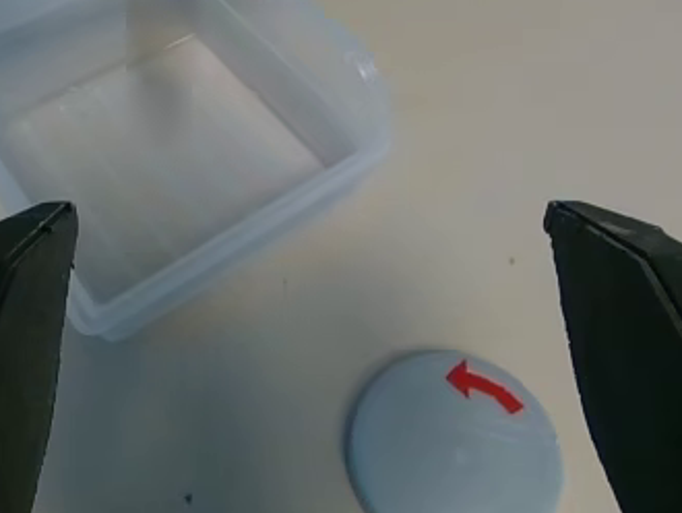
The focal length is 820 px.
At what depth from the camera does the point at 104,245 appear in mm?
245

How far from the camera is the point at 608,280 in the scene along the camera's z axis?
0.363 feet

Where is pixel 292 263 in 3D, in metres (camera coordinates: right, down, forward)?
(-0.015, 0.002, 0.249)

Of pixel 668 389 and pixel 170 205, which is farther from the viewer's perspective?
pixel 170 205

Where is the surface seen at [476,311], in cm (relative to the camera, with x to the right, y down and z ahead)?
(3.9, 1.5, 24.6)

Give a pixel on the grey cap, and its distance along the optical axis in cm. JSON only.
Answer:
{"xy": [451, 451], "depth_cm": 21.8}

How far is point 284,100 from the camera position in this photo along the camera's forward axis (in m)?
0.282

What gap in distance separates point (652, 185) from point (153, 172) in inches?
6.40

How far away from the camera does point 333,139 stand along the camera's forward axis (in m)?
0.273

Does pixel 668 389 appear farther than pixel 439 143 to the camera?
No

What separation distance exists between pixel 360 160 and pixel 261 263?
1.81 inches

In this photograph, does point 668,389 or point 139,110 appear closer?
point 668,389

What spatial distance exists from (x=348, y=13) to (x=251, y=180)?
0.089m

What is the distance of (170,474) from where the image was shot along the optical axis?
0.697 feet

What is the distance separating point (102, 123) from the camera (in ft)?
0.890

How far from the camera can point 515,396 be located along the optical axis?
0.743 ft

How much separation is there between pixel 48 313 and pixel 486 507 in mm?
141

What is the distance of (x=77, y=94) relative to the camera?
27.6 cm

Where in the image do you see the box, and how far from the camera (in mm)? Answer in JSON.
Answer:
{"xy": [156, 112], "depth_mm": 277}
